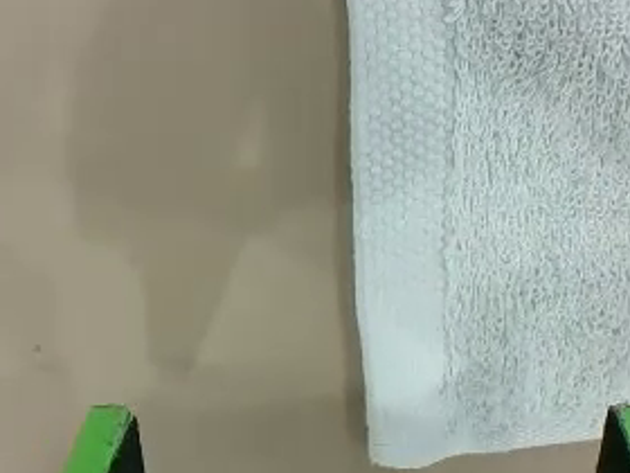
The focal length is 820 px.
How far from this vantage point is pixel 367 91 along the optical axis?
14.1 centimetres

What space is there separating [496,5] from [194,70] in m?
0.054

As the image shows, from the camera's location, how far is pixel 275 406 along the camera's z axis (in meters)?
0.167

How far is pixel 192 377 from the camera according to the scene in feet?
0.537

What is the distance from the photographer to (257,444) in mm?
170

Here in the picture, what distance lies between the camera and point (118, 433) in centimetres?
12.5

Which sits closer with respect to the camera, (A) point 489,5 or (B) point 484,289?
(A) point 489,5

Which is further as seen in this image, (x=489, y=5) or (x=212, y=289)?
(x=212, y=289)

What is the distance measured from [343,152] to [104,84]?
1.76 inches

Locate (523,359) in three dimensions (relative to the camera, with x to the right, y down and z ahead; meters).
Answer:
(0.043, 0.025, 0.163)

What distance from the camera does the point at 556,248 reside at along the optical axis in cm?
15.3

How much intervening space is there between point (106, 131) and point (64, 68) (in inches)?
0.55

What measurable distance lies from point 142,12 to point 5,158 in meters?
0.039

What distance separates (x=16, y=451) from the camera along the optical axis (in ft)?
0.563

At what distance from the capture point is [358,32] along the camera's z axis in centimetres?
13.8

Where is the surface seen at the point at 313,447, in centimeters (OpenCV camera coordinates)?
(0.0, 4.5, 17.1)

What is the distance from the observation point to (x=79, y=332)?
160mm

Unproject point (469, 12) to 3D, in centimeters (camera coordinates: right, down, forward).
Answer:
(2.7, -3.9, 13.6)

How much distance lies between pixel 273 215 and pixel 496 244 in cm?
4.3

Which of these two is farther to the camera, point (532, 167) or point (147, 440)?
point (147, 440)
